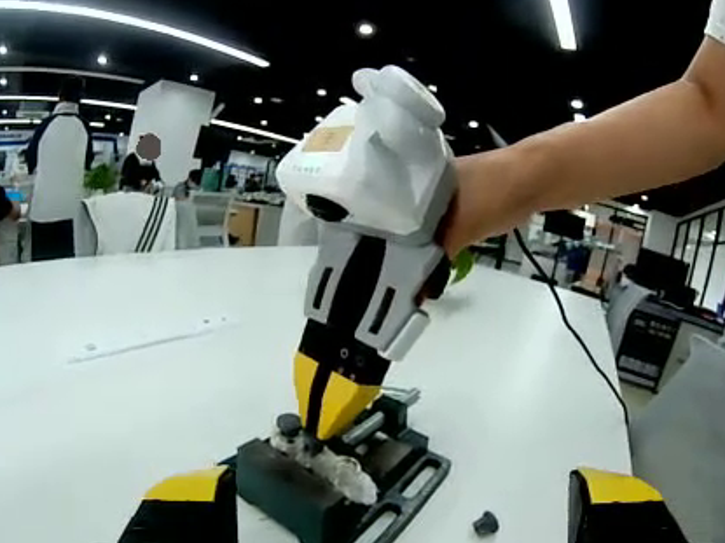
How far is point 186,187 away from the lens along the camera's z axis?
153.97 inches

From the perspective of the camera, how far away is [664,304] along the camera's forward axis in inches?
90.95

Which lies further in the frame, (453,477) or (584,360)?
(584,360)

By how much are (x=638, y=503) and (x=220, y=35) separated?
476.9 cm

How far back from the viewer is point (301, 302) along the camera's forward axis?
745mm

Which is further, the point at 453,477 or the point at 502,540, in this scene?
the point at 453,477

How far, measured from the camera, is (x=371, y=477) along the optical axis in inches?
9.17

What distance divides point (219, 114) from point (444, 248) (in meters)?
6.53

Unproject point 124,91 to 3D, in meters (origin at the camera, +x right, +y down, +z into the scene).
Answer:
(-3.949, -3.080, 4.657)

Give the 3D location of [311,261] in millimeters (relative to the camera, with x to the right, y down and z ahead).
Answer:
(-170, -37, 1239)

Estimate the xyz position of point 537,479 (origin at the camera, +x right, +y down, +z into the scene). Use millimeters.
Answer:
(163, 193, 279)

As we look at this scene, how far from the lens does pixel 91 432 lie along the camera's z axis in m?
0.24

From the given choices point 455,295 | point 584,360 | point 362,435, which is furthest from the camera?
point 455,295

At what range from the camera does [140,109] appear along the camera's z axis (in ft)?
14.49

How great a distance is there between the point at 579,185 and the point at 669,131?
0.278 ft

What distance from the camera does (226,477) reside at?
0.09m

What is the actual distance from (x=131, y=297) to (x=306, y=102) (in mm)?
5977

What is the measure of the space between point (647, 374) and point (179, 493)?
3401mm

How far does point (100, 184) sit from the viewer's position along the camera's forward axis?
2543 millimetres

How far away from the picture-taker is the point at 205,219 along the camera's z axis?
9.863 ft

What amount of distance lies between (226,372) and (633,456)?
514mm

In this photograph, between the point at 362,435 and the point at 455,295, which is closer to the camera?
the point at 362,435

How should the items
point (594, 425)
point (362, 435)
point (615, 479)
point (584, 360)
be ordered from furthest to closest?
1. point (584, 360)
2. point (594, 425)
3. point (362, 435)
4. point (615, 479)
